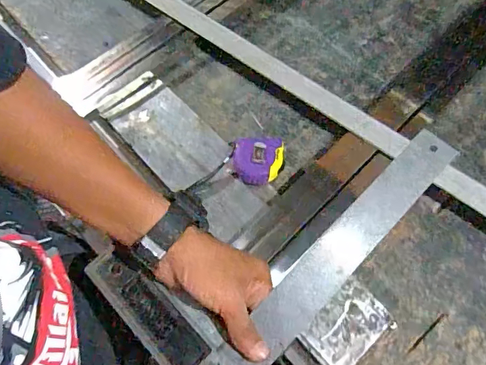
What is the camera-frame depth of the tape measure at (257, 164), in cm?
63.8
